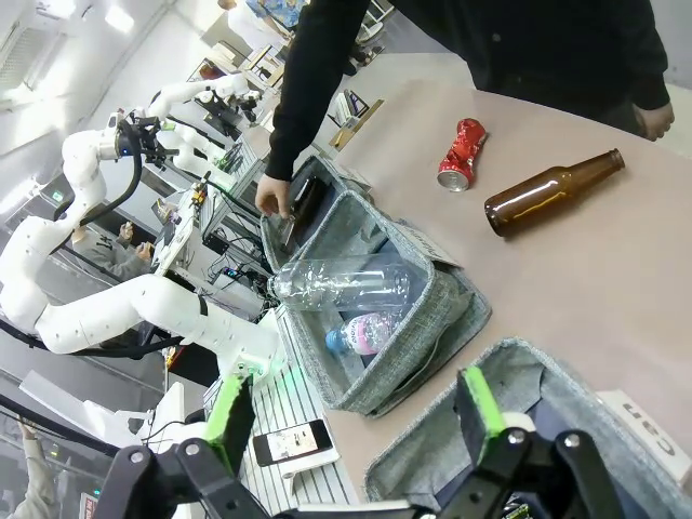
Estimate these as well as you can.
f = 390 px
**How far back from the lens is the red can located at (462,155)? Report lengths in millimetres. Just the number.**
584

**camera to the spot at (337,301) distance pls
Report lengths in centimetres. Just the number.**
59.2

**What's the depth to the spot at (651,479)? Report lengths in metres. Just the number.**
0.184

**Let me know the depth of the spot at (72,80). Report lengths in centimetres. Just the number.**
318.5

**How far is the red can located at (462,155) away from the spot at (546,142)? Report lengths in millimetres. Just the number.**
138

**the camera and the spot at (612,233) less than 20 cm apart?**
No

